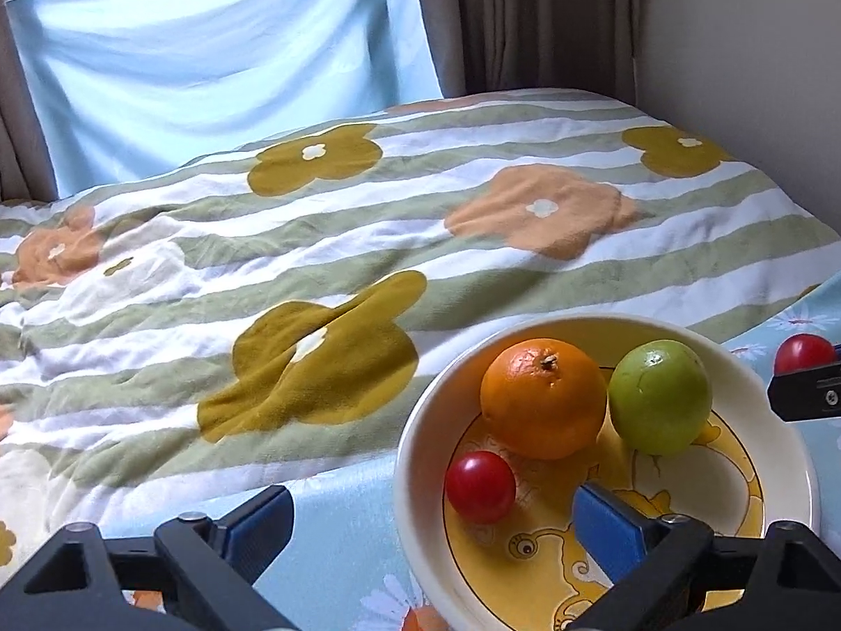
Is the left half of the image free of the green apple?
Yes

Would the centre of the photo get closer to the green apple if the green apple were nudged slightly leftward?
Yes

